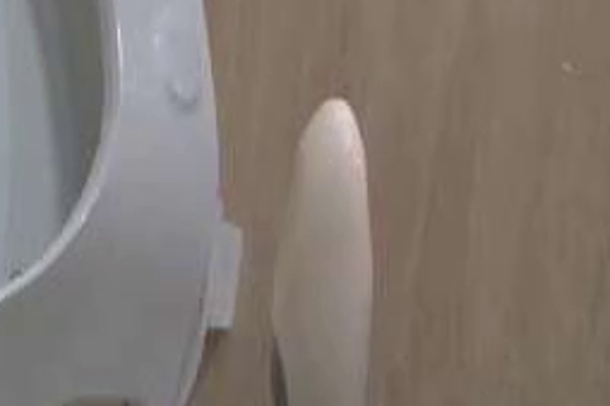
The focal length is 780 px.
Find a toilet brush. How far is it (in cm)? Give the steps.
Pixel: (320, 351)
Endpoints: (279, 369), (368, 372)
Span in pixels = √((368 − 279)² + (372 − 369)²) = 89 px
Real span ≈ 2.0 cm
Distance from the camera = focal length × real span / span in pixels = 780 × 2.0 / 89 = 17.5 cm
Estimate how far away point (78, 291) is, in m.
0.438
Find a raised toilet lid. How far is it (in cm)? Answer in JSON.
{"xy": [135, 32], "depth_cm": 46.2}
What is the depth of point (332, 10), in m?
0.848
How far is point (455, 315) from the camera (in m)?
0.731
